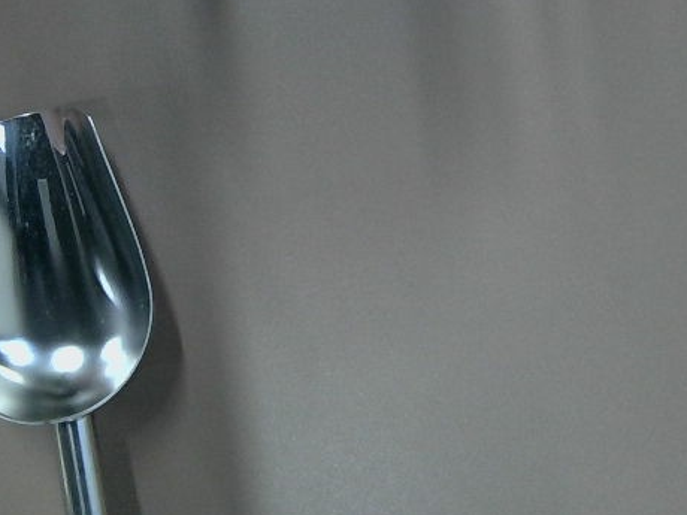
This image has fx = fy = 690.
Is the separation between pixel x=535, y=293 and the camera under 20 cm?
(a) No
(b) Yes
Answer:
a
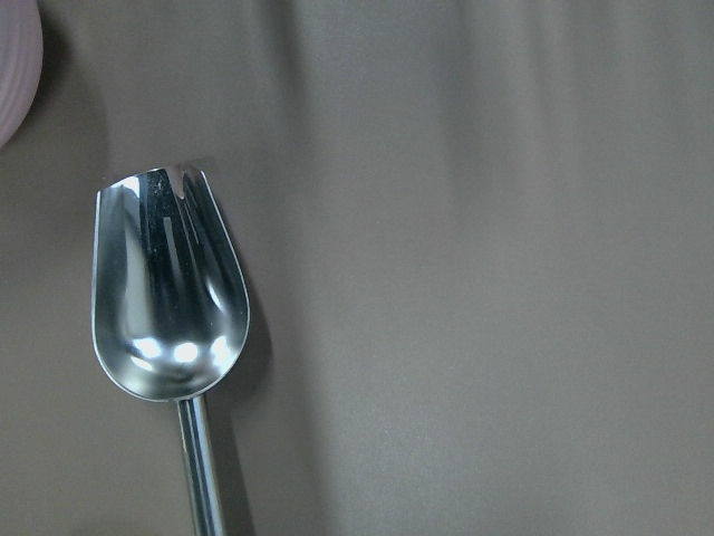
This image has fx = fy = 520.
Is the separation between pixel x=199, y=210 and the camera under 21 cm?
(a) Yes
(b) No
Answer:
b
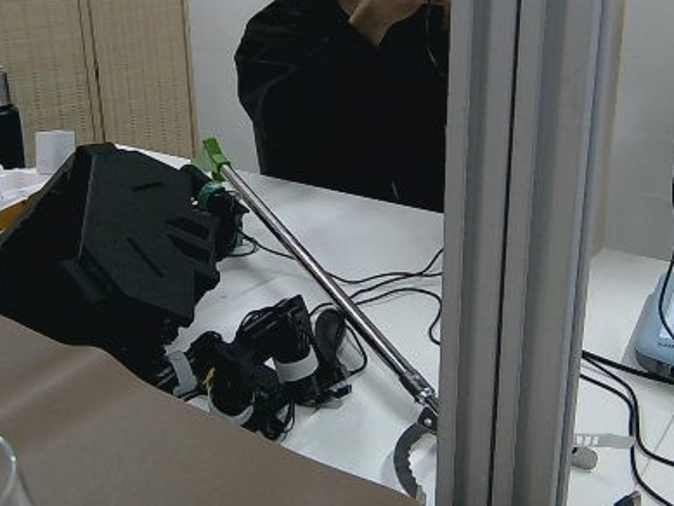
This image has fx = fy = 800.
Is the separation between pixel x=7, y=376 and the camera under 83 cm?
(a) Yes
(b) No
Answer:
a
